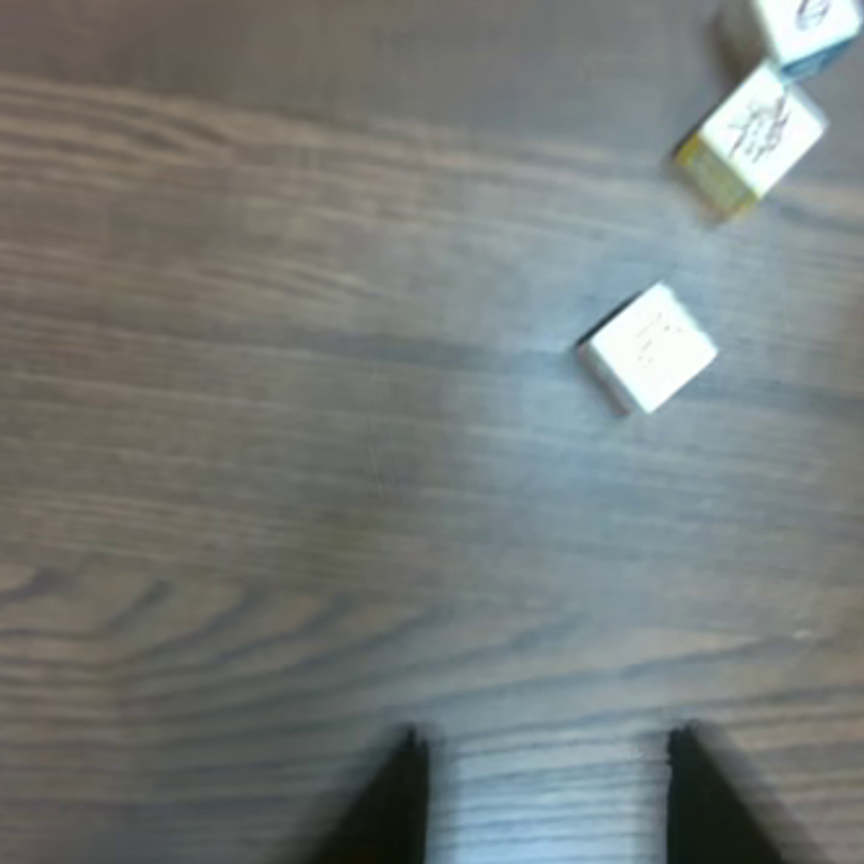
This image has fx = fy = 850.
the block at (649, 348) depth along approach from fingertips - 18.5 centimeters
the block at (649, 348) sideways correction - Right by 3.6 centimeters
